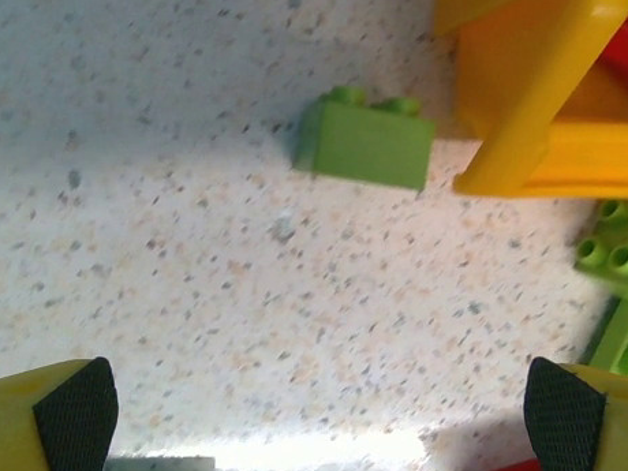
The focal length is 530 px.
Fingers up or down in cam image for the lime lego: up
the lime lego offset from gripper (L/R): right by 1.1 cm
